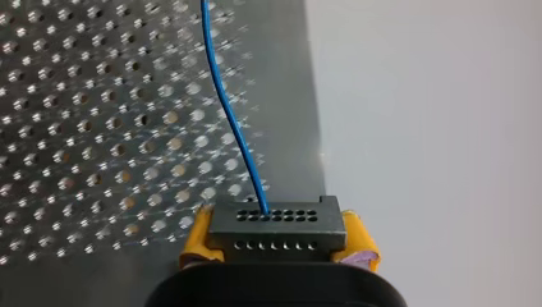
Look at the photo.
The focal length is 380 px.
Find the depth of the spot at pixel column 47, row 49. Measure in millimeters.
274 millimeters or so.
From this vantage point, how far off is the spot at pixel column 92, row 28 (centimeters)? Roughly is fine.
Around 28 centimeters.
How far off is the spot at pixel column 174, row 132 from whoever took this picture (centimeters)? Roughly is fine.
Looks like 29 centimeters.
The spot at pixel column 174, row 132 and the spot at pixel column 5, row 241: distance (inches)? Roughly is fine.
Estimated: 6 inches.
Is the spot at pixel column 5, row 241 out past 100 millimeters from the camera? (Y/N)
Y
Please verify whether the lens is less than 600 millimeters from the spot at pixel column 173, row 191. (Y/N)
Y
